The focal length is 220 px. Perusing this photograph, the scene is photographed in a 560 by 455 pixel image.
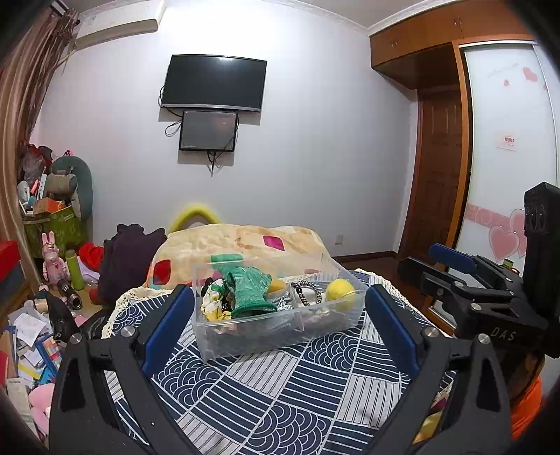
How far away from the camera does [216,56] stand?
1.15 metres

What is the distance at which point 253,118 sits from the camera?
4.772 feet

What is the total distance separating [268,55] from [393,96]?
4.553 ft

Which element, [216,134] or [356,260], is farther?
[356,260]

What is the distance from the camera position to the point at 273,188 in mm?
1679

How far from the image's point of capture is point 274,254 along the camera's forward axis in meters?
0.79

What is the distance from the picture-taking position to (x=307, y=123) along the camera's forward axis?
5.232ft

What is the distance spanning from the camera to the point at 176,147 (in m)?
1.34

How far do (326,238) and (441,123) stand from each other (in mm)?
1755

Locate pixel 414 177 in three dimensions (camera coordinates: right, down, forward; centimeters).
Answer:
(150.2, -55.3, 203.1)

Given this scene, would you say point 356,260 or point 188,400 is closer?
point 188,400

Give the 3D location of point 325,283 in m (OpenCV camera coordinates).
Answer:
(0.097, 0.121, 0.444)

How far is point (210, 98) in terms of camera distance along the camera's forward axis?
1.25 metres

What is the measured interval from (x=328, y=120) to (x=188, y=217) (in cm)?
138.2

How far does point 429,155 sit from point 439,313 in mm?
1582

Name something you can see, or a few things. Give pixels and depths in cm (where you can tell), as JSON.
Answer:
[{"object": "smaller screen", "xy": [208, 130], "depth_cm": 131.7}, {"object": "yellow-and-white scrap", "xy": [212, 310], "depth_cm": 25.0}, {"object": "wooden door", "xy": [438, 168], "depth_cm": 169.4}, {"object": "clear bin", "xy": [280, 326]}, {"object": "dark TV", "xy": [214, 82], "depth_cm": 121.7}, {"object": "patchwork blanket", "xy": [242, 245], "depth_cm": 80.1}]

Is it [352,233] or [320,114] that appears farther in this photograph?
[352,233]

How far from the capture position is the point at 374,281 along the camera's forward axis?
433mm
